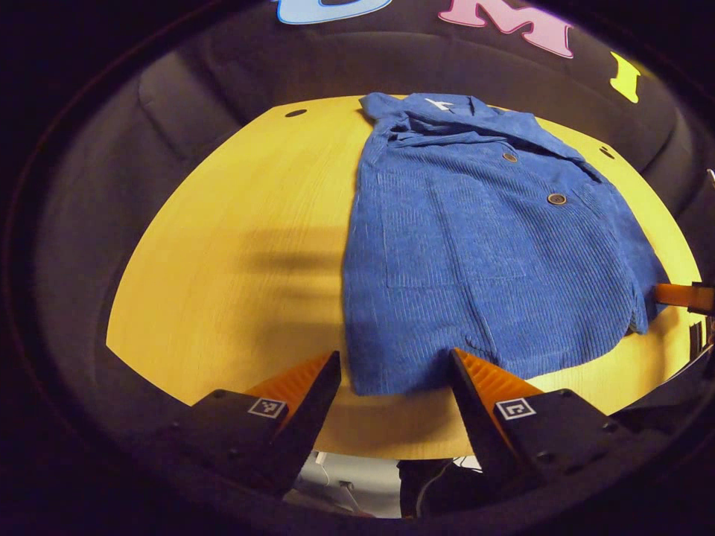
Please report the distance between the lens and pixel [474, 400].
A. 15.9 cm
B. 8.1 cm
B.
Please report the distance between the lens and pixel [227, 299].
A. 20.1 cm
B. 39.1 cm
A.
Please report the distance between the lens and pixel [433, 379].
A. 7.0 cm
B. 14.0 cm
B.
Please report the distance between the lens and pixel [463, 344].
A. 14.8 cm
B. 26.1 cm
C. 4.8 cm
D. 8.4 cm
A.
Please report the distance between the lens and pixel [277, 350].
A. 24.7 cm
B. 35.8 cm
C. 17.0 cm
C.
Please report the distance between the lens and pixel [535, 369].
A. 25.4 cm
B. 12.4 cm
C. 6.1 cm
B.
